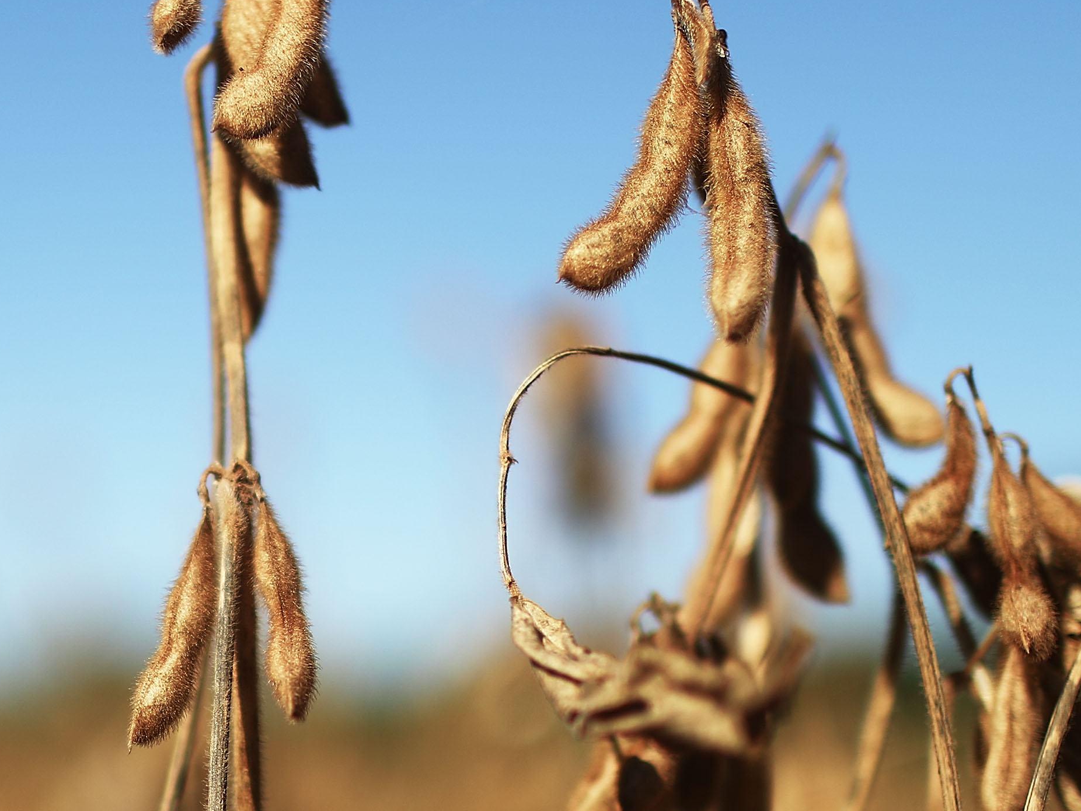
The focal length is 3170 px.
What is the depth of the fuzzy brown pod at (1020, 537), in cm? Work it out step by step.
Edge pixels: (1002, 441), (1020, 653)
Actual span: about 3.8 cm
Span in the image = sqrt((1020 - 1002)^2 + (653 - 441)^2) = 213 px
Distance from the camera = focal length * actual span / span in the image = 3170 * 3.8 / 213 = 56.6 cm
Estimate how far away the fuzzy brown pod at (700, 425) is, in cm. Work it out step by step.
Edge pixels: (741, 342), (665, 493)
Actual span: about 3.3 cm
Span in the image = sqrt((741 - 665)^2 + (493 - 342)^2) = 169 px
Distance from the camera = focal length * actual span / span in the image = 3170 * 3.3 / 169 = 61.9 cm
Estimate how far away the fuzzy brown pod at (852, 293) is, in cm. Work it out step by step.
Edge pixels: (826, 194), (926, 446)
Actual span: about 5.3 cm
Span in the image = sqrt((926 - 826)^2 + (446 - 194)^2) = 271 px
Distance from the camera = focal length * actual span / span in the image = 3170 * 5.3 / 271 = 62.0 cm
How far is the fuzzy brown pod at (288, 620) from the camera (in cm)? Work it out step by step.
Edge pixels: (263, 493), (294, 720)
Actual span: about 3.9 cm
Span in the image = sqrt((294 - 263)^2 + (720 - 493)^2) = 229 px
Distance from the camera = focal length * actual span / span in the image = 3170 * 3.9 / 229 = 54.0 cm
